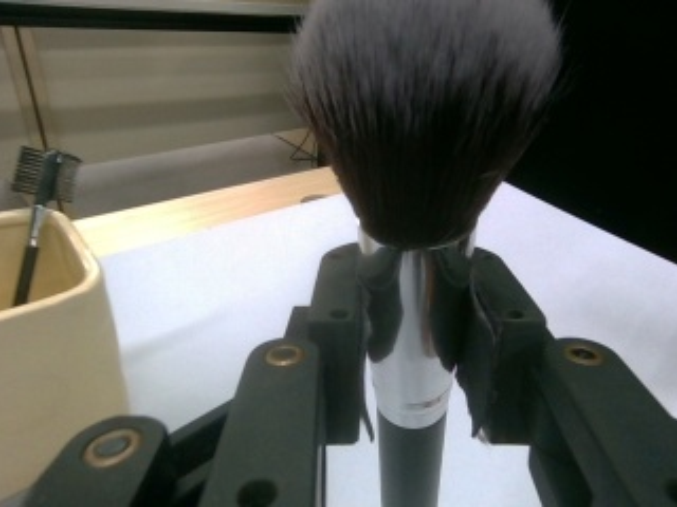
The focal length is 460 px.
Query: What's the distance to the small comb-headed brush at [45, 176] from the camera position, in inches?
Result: 9.0 in.
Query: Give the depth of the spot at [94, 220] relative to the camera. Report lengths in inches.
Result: 18.3 in.
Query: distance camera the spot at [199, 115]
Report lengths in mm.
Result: 1576 mm.
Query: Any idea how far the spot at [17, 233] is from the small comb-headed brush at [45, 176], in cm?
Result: 3.3 cm.
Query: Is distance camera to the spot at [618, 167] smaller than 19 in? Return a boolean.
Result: False
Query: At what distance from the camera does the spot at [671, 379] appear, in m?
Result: 0.343 m.
